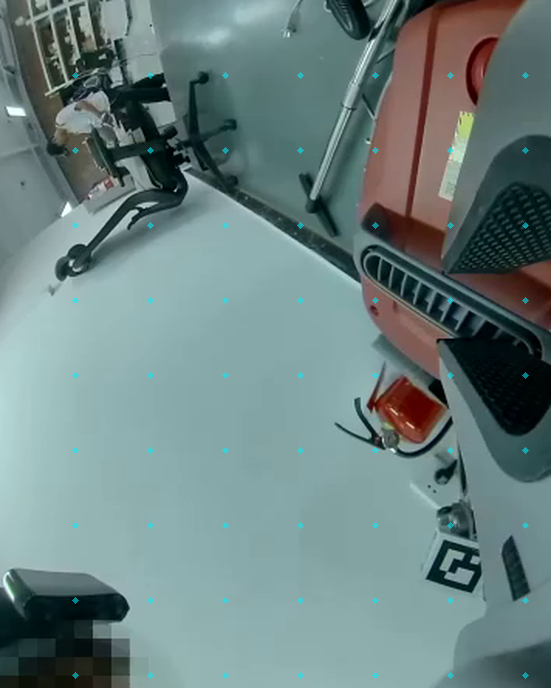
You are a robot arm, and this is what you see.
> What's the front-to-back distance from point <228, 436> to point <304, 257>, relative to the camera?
That's about 10.2 inches.
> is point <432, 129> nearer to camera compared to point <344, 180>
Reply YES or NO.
YES.
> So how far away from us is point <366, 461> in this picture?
Maybe 18.8 inches.
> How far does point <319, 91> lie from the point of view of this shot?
I'd estimate 16.7 inches.
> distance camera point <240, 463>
The camera is 21.4 inches from point <240, 463>.
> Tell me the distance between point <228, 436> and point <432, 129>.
About 25.4 inches.
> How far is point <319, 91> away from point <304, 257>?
It's about 22.1 inches.
